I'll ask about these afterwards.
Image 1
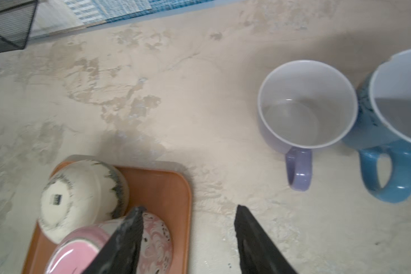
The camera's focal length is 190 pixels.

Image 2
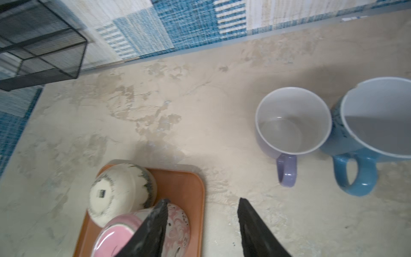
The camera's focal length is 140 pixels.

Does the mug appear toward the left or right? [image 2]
right
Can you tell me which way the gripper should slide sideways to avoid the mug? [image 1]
left
